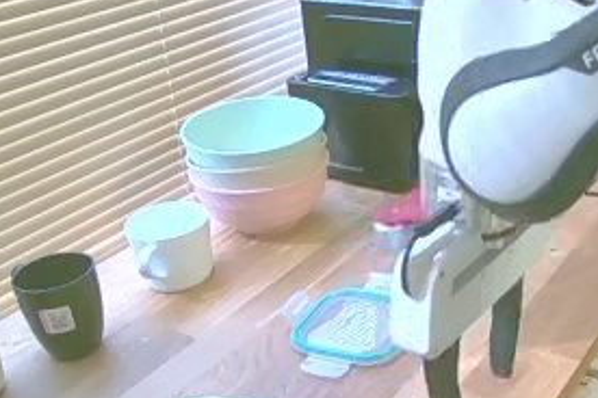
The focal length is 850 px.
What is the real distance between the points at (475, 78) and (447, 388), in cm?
27.7
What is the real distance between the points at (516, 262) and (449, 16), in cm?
21.9
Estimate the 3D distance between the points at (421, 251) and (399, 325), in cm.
5.6
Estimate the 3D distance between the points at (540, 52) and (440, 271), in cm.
18.8
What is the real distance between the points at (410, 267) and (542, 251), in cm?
19.0
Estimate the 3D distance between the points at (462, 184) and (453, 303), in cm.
14.4
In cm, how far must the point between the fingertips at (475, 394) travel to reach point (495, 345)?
4.8
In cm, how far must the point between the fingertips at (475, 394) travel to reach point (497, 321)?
6.4
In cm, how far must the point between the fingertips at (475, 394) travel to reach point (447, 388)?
6.9
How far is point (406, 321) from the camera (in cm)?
58.7
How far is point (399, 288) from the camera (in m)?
0.584
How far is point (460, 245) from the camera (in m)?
0.595
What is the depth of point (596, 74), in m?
0.427
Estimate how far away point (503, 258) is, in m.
0.660
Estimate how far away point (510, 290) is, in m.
0.704
